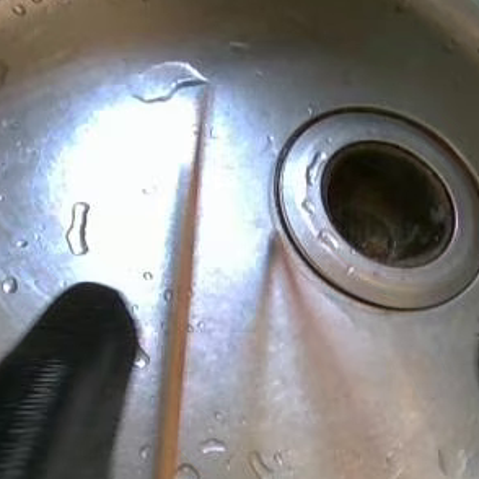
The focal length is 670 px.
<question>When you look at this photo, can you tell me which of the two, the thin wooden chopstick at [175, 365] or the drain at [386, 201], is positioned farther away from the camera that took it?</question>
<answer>the drain</answer>
